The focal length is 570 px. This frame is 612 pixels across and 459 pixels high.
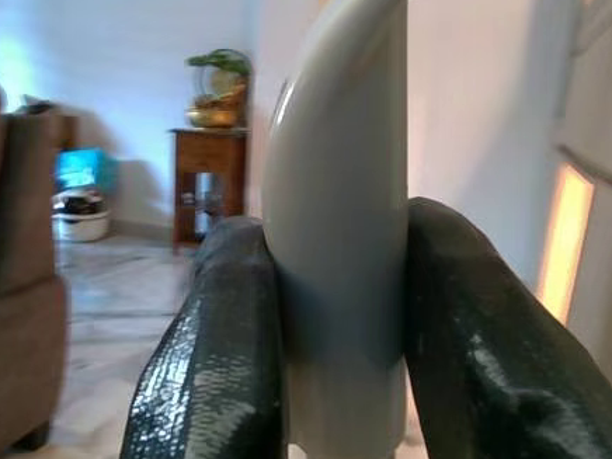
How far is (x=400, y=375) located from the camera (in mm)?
94

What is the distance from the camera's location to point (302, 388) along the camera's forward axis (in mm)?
91

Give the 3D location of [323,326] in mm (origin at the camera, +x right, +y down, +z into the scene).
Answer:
(3, 14, 84)

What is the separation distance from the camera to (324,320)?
3.29 inches

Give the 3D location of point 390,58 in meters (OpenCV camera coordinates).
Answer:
(0.010, -0.021, 0.071)

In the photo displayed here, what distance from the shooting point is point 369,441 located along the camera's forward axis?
0.096 m

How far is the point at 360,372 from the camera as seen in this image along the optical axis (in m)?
0.089

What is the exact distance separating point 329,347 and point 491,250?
2.7cm

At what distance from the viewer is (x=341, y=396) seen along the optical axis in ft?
0.297

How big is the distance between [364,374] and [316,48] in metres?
0.049

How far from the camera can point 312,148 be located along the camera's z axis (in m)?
0.073

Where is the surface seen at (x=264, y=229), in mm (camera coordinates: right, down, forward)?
(-6, 0, 84)

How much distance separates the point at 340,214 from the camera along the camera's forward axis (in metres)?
0.077

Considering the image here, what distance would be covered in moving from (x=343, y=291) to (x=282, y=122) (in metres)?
0.025

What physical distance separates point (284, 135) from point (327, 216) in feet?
0.040

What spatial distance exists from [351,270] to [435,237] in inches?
0.49

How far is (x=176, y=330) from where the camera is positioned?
67 millimetres
